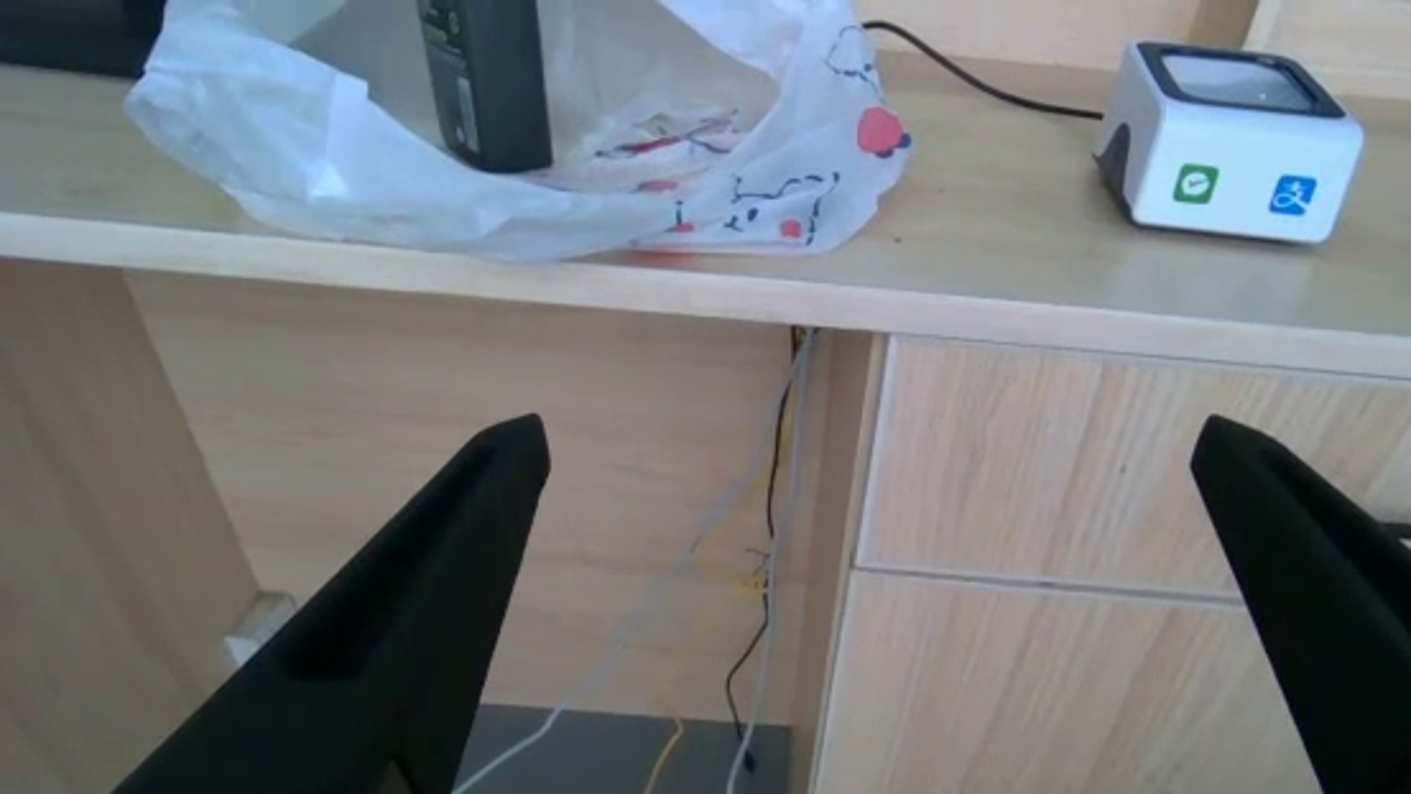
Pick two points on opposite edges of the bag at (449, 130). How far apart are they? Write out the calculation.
Actual size ≈ 28.2 cm
Opposite edges: (141, 130), (901, 130)
Apparent size = 901 − 141 = 760 px
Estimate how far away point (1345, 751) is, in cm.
9.3
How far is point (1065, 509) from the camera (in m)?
0.40
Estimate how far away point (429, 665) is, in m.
0.09
